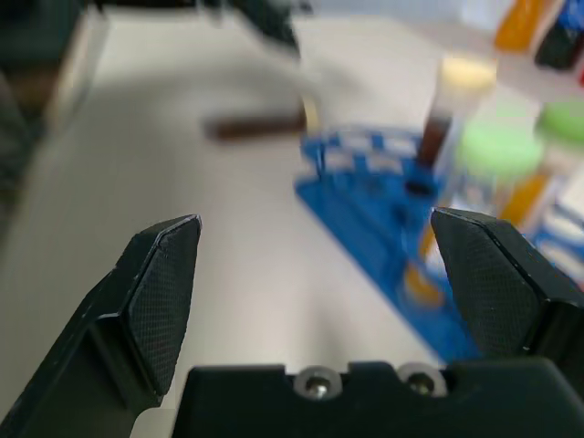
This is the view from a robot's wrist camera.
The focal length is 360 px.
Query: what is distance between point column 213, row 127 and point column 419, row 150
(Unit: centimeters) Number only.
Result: 18
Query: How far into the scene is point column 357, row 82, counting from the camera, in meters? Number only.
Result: 0.47
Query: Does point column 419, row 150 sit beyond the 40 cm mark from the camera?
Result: No.
